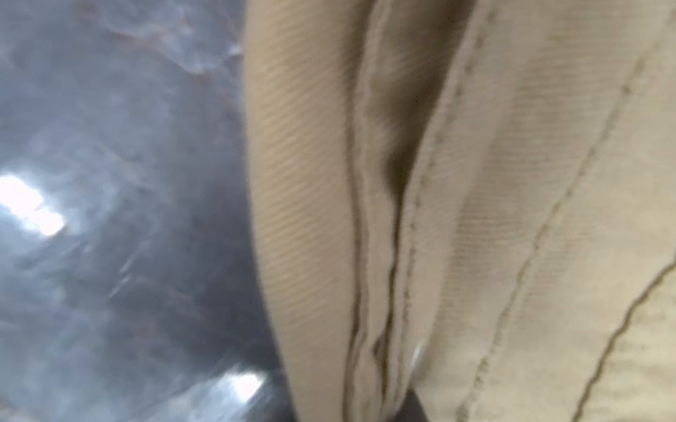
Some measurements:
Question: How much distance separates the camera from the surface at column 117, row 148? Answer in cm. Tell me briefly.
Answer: Close to 7.8 centimeters.

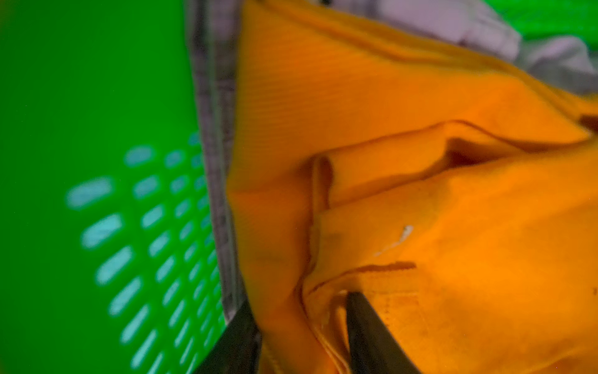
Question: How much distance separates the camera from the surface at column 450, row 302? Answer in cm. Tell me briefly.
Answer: Close to 10.3 centimeters.

